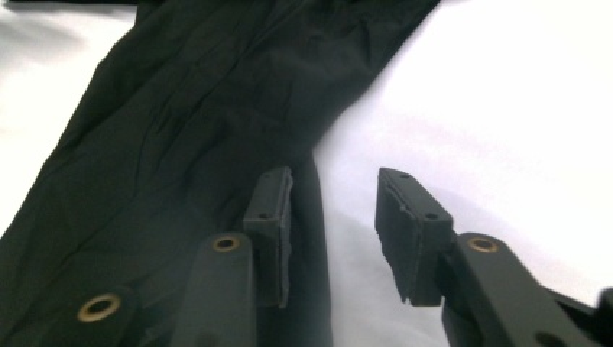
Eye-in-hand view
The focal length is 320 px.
Query: What's the camera depth reading for the surface at <73, 61>, in centimetres? Leave out the unit.
Result: 19.8
Query: Check whether the distance from the camera to the surface at <123, 80> exceeds 7 cm. Answer yes or no.
Result: Yes.
Query: Does the surface at <223, 190> or the surface at <369, 153> sit farther from the camera?
Result: surface at <369, 153>
Query: does the surface at <574, 162> exceed 10 cm in distance from the camera
Answer yes or no.
Result: Yes.
Query: In this picture, how far from the camera is the surface at <524, 201>, in centimetres? Leave out the unit.
Result: 13.2
Query: Can you tell how far the surface at <554, 237> is from the camera, in centimetres? Leave out the unit.
Result: 12.4
